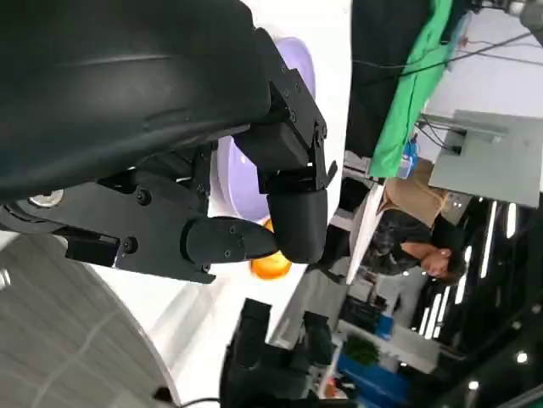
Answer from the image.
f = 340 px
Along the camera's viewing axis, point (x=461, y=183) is 1.23 m out.
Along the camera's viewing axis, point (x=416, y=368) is 4.72 m out.
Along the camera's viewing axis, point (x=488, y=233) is 4.71 m out.
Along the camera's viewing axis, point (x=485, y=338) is 4.12 m out.
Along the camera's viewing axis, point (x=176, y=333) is 0.34 m out.
